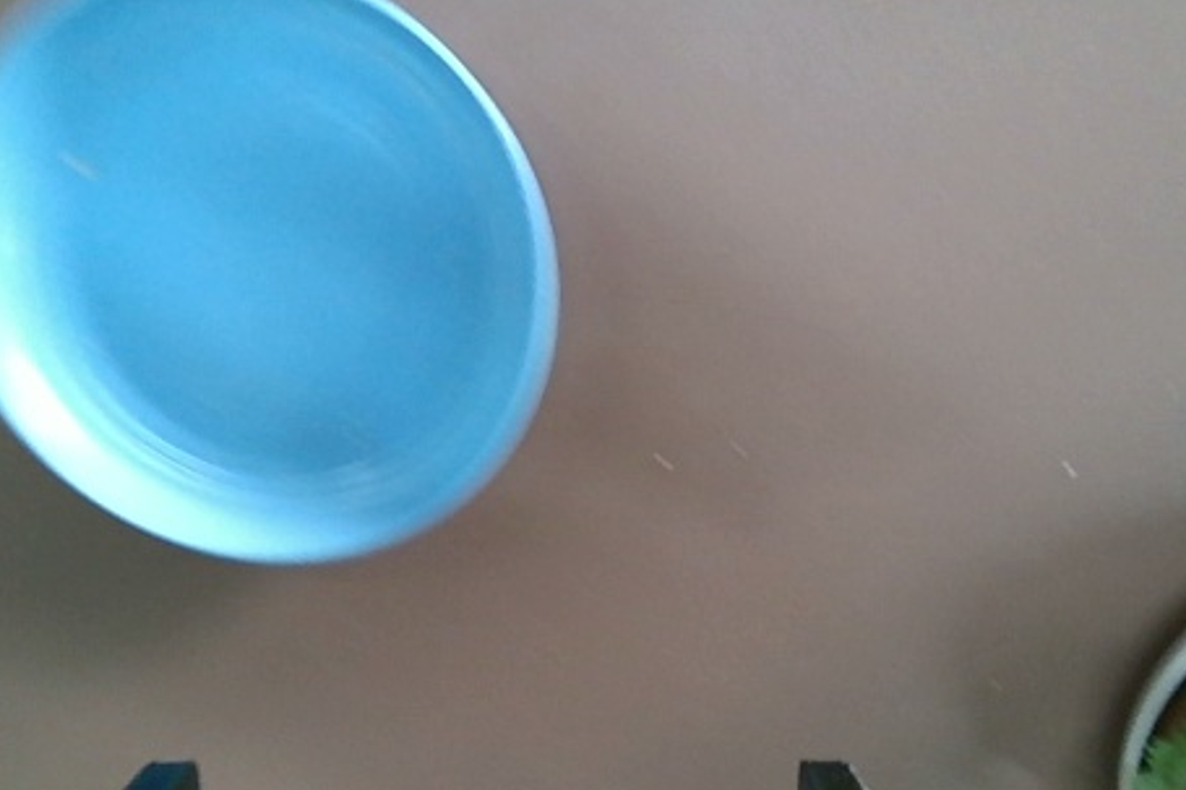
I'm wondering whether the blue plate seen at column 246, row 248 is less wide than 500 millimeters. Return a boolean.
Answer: true
